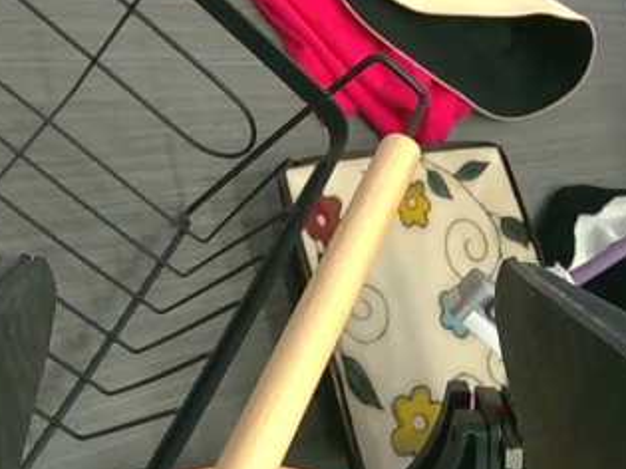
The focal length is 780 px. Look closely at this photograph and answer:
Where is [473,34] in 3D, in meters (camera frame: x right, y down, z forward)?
(0.137, -0.170, 0.656)

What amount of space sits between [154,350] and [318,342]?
201mm

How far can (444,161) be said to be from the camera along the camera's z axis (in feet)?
1.838

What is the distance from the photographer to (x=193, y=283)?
477 millimetres

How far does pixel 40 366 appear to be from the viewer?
14.3cm

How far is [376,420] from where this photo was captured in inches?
18.54

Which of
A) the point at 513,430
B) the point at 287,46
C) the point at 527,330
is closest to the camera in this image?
the point at 527,330

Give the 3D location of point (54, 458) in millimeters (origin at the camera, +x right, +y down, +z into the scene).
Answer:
(-133, 114, 404)

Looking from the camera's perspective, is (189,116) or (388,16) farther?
(388,16)

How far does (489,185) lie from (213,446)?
0.277m

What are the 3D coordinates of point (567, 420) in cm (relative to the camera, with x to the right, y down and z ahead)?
(3.7, 2.7, 11.5)

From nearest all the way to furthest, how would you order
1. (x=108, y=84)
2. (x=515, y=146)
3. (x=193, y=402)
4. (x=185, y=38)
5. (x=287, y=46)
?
(x=193, y=402), (x=108, y=84), (x=185, y=38), (x=287, y=46), (x=515, y=146)

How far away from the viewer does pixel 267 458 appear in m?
0.252

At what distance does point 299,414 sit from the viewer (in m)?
0.264

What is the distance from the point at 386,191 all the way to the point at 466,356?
0.809 ft

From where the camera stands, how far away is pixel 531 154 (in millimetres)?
699

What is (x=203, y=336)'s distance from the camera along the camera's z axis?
470 mm

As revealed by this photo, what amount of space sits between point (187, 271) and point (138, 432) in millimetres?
99

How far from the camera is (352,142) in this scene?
1.919ft

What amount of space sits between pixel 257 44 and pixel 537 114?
42.9cm

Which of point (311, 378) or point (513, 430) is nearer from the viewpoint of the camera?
point (311, 378)

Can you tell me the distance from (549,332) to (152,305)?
0.361 metres

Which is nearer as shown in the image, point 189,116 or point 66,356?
point 66,356
